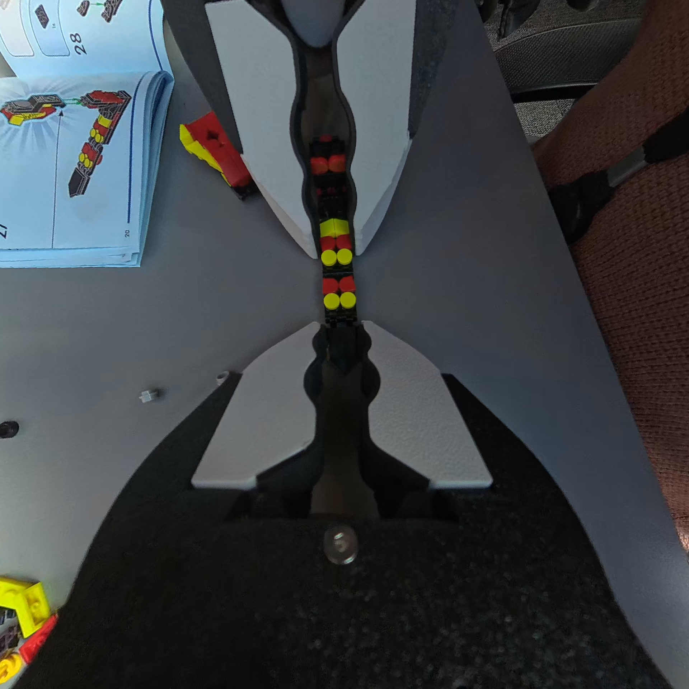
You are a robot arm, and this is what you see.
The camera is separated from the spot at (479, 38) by 195 millimeters.
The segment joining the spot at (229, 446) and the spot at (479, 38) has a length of 288 millimeters.
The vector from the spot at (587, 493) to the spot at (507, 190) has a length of 162 millimeters.
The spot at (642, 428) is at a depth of 150 millimeters.
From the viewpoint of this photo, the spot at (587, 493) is 130 millimeters away.
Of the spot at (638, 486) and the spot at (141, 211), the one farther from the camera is the spot at (141, 211).
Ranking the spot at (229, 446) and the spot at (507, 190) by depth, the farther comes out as the spot at (507, 190).
